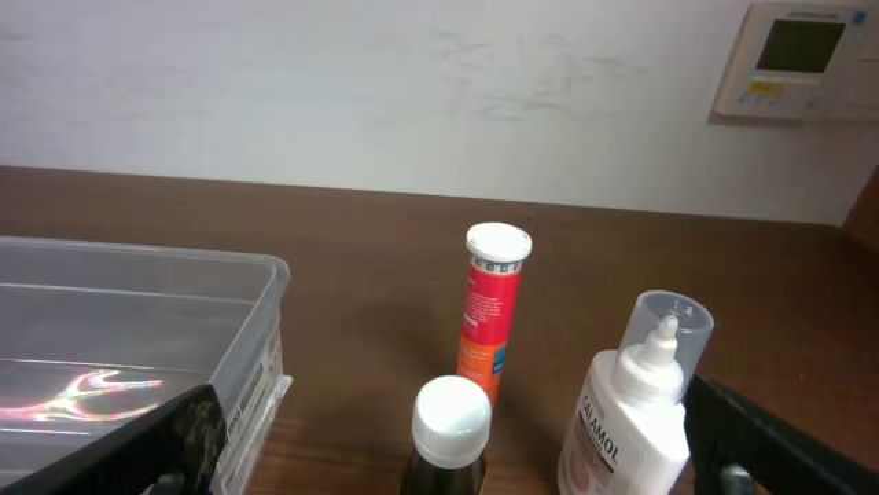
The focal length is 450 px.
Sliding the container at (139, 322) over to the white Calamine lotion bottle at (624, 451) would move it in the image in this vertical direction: down.
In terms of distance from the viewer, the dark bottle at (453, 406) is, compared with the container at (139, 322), closer.
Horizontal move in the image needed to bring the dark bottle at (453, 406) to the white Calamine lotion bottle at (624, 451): right.
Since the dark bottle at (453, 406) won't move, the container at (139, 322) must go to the right in the image to meet it.
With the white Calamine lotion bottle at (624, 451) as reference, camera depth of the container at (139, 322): farther.
